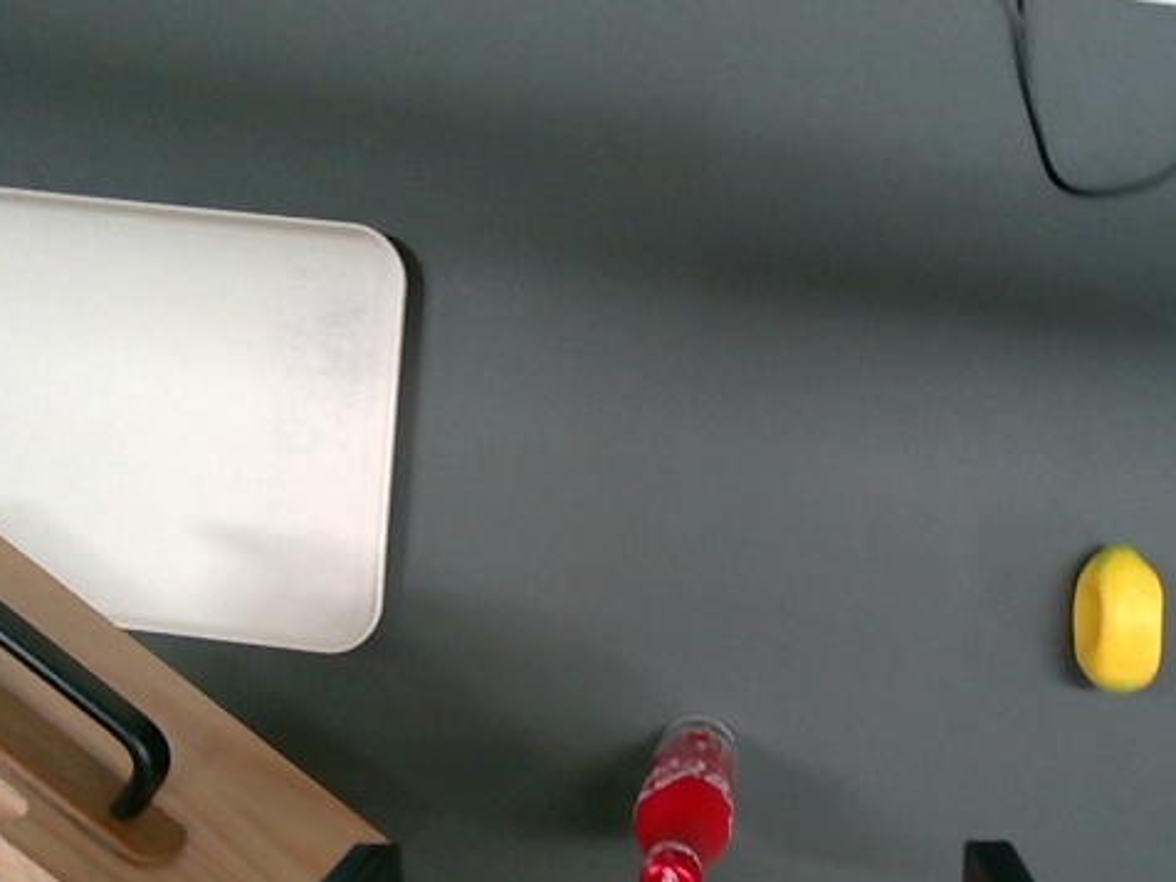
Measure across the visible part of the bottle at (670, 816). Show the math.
Actual size ≈ 5.0 cm
Edge pixels: (635, 815), (731, 820)
Apparent size = √((731 − 635)² + (820 − 815)²) = 96 px
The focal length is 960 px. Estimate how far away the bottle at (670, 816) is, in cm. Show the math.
Depth = focal length × actual size / apparent size = 960 × 5.0 / 96 = 50.0 cm
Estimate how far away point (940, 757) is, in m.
0.61
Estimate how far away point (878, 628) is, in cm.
60.4
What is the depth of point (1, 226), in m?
0.59
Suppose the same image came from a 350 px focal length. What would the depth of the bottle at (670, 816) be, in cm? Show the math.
Depth = focal length × actual size / apparent size = 350 × 5.0 / 96 = 18.2 cm
